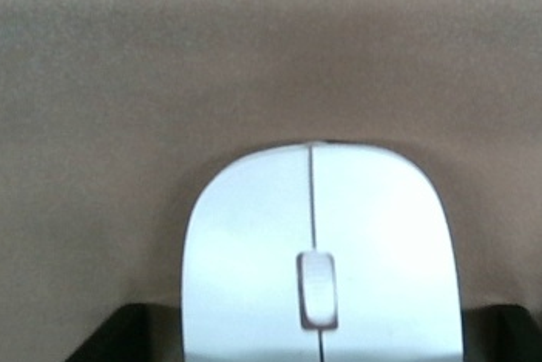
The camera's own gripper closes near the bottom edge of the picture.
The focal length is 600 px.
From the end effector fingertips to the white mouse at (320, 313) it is 5.3 cm.
